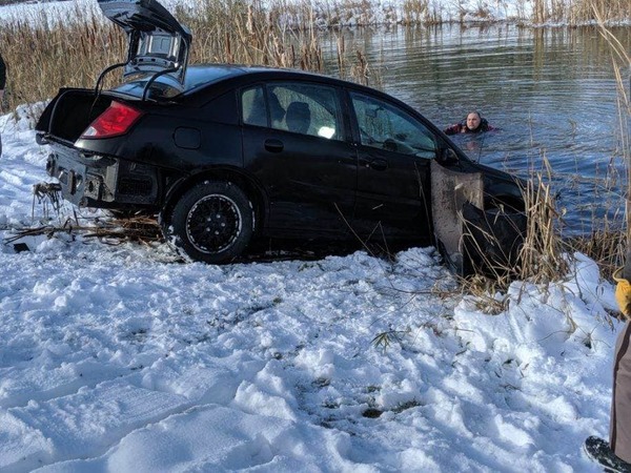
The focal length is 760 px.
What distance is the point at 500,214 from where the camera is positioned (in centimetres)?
596

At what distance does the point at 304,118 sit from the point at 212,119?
85 centimetres

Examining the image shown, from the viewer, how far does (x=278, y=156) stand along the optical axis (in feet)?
20.8

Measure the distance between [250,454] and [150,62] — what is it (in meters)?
4.07

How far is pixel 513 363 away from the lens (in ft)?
14.9

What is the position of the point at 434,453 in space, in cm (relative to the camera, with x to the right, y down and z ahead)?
(54, 99, 343)

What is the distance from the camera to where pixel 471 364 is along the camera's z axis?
446cm

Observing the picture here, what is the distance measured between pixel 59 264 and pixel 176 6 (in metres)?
10.7

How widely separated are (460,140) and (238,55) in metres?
3.87

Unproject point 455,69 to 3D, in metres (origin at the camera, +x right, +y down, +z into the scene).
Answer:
(3.75, -4.45, 20.19)

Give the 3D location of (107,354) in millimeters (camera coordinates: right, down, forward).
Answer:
(-1194, 680, 4344)

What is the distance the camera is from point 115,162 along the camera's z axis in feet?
19.0

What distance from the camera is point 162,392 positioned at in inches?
155

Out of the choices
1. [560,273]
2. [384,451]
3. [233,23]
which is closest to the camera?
[384,451]

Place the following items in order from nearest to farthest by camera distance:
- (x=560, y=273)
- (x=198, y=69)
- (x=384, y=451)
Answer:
(x=384, y=451) < (x=560, y=273) < (x=198, y=69)

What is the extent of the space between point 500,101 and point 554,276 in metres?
11.3

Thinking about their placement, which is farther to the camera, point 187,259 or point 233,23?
point 233,23

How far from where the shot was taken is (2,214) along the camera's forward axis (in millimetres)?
7297

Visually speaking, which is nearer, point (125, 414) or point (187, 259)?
point (125, 414)

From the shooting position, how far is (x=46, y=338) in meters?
4.53

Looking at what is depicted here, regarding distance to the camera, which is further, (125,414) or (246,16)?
(246,16)

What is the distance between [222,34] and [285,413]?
33.6 ft

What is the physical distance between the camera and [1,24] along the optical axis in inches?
664
